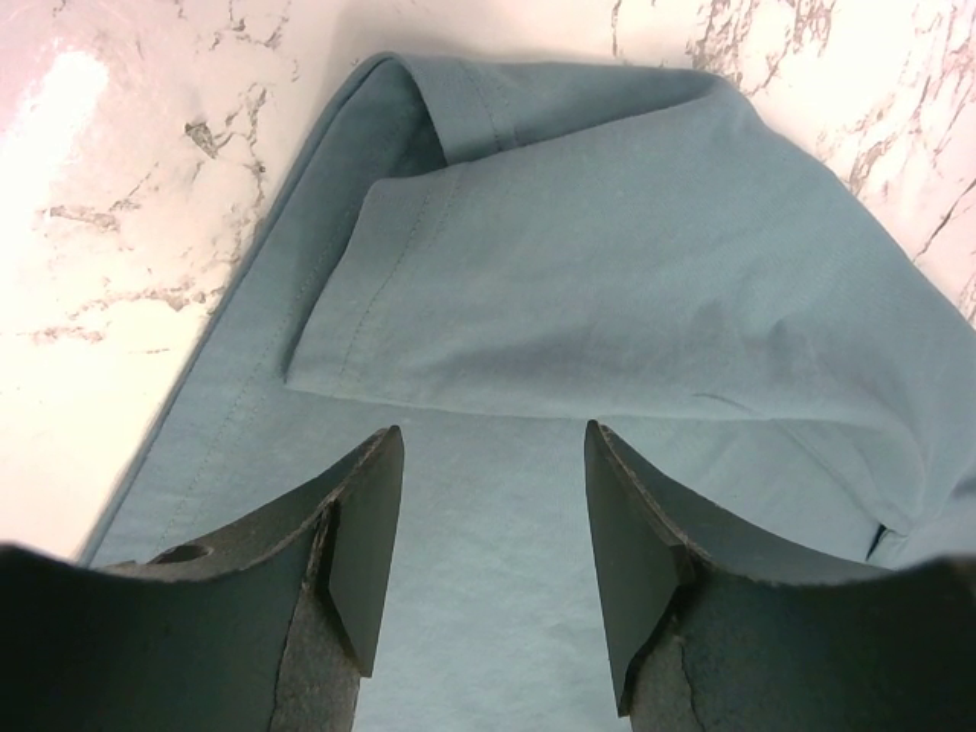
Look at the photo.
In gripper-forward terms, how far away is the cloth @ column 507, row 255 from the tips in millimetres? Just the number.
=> 82
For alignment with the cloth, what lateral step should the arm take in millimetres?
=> 5 right
